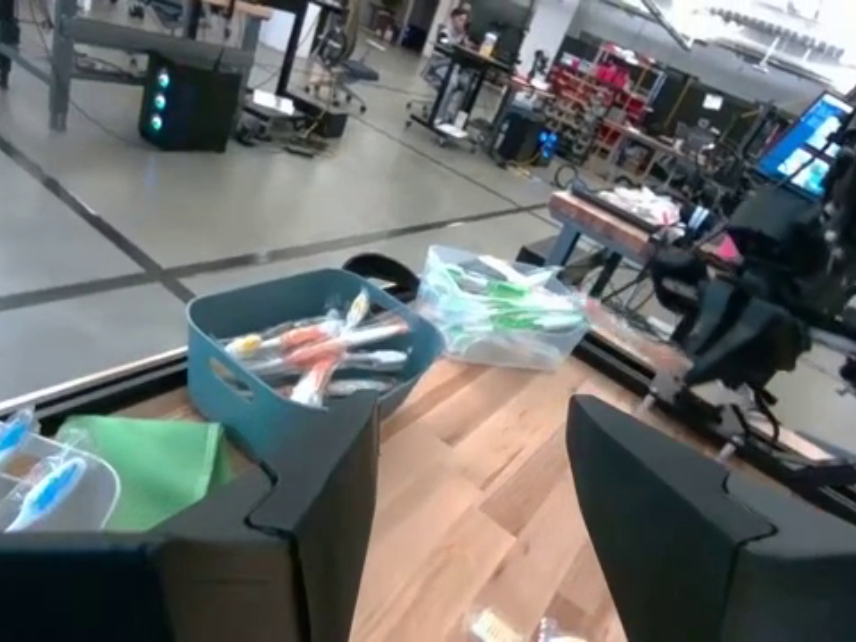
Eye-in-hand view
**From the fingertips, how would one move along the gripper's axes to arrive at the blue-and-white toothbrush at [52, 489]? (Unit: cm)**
left by 17.8cm, then down by 10.4cm, then forward by 12.3cm

